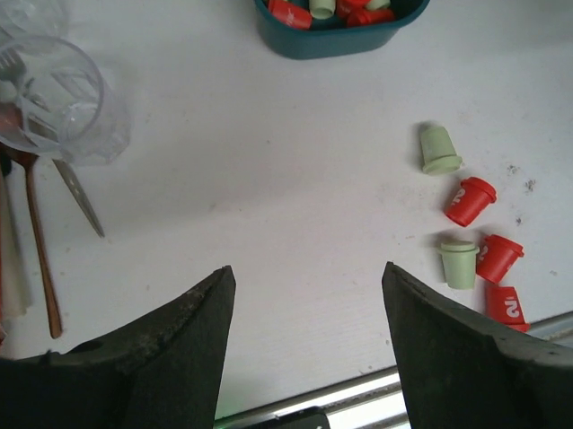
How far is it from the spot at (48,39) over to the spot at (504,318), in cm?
Approximately 44.4 cm.
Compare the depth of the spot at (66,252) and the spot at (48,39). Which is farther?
I think the spot at (66,252).
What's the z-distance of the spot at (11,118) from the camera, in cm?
Roughly 26.9 cm from the viewpoint.
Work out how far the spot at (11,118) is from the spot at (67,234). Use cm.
My estimate is 10.7 cm.
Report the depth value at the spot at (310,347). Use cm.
I'd estimate 33.7 cm.
